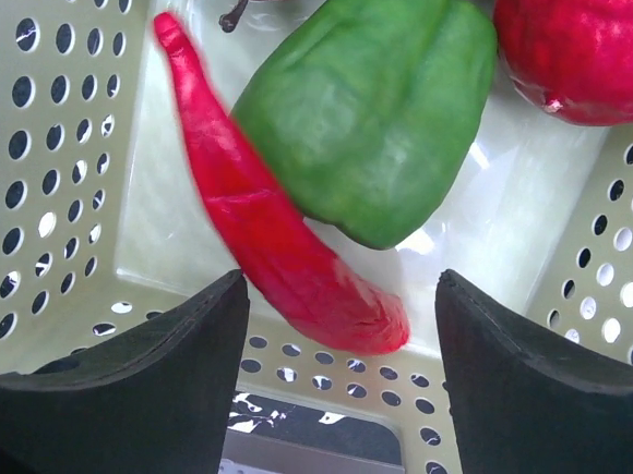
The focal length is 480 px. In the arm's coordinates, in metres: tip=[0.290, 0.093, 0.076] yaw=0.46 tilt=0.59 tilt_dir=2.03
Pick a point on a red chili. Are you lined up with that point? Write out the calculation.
Red chili: pixel (265, 223)
Going straight down, the gripper lands at: (321, 273)
Gap right in the picture ≈ -0.015 m
Gap up in the picture ≈ 0.021 m
Picture right, in the arm's axes = (cos(yaw), sin(yaw)) = (cos(0.46), sin(0.46)) = (0.896, 0.444)
Picture up, in the arm's axes = (-sin(yaw), cos(yaw)) = (-0.444, 0.896)
Move = gap right × picture right + gap up × picture up = -0.015 × (0.896, 0.444) + 0.021 × (-0.444, 0.896) = (-0.023, 0.012) m
Target = tip + move = (0.290, 0.093) + (-0.023, 0.012) = (0.267, 0.105) m
Distance to move = √((-0.023)² + 0.012²) = 0.026 m
Lined up (within 0.02 m)? 0.026 ≥ 0.02, so no
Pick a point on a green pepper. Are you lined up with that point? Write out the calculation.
Green pepper: pixel (374, 104)
Going straight down, the gripper lands at: (321, 273)
Gap right in the picture ≈ 0.016 m
Gap up in the picture ≈ 0.052 m
Picture right, in the arm's axes = (cos(yaw), sin(yaw)) = (cos(0.46), sin(0.46)) = (0.896, 0.444)
Picture up, in the arm's axes = (-sin(yaw), cos(yaw)) = (-0.444, 0.896)
Move = gap right × picture right + gap up × picture up = 0.016 × (0.896, 0.444) + 0.052 × (-0.444, 0.896) = (-0.009, 0.054) m
Target = tip + move = (0.290, 0.093) + (-0.009, 0.054) = (0.281, 0.147) m
Distance to move = √((-0.009)² + 0.054²) = 0.055 m
Lined up (within 0.02 m)? 0.055 ≥ 0.02, so no
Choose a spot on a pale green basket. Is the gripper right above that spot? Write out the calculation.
Pale green basket: pixel (48, 169)
Going straight down, the gripper lands at: (321, 273)
Gap right in the picture ≈ -0.085 m
Gap up in the picture ≈ 0.033 m
Picture right, in the arm's axes = (cos(yaw), sin(yaw)) = (cos(0.46), sin(0.46)) = (0.896, 0.444)
Picture up, in the arm's axes = (-sin(yaw), cos(yaw)) = (-0.444, 0.896)
Move = gap right × picture right + gap up × picture up = -0.085 × (0.896, 0.444) + 0.033 × (-0.444, 0.896) = (-0.091, -0.008) m
Target = tip + move = (0.290, 0.093) + (-0.091, -0.008) = (0.199, 0.085) m
Distance to move = √((-0.091)² + (-0.008)²) = 0.091 m
Lined up (within 0.02 m)? 0.091 ≥ 0.02, so no
